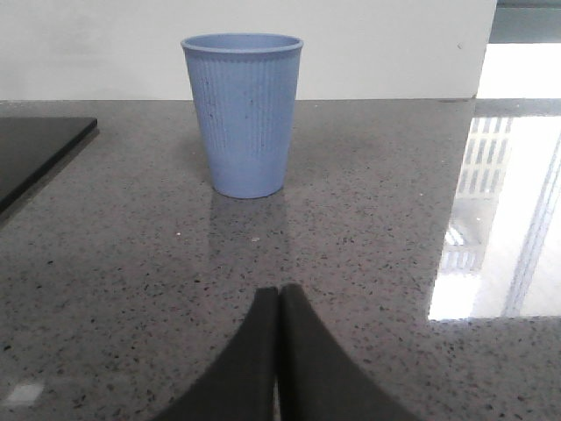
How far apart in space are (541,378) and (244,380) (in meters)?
0.17

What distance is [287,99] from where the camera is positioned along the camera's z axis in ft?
0.96

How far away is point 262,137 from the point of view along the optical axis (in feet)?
0.96

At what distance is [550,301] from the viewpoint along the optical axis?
0.752ft

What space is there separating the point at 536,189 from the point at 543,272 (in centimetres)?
12.4

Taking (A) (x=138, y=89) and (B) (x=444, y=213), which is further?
(A) (x=138, y=89)

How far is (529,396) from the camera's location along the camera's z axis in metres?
0.18

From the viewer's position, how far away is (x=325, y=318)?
8.35 inches

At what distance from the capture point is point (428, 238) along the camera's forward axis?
27.9cm

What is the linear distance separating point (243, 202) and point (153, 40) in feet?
1.04

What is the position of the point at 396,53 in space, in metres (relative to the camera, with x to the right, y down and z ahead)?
(0.151, -0.186, 0.553)

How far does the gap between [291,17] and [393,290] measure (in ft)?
1.32

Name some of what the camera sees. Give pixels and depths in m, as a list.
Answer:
- pale blue ribbed cup (244,115): 0.281 m

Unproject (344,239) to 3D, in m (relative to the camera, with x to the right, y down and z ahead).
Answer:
(0.042, 0.025, 0.275)

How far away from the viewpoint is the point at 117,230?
0.928 ft

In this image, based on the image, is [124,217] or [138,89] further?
[138,89]

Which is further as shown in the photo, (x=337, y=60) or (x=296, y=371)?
(x=337, y=60)

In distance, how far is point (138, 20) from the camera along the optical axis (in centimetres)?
51.9
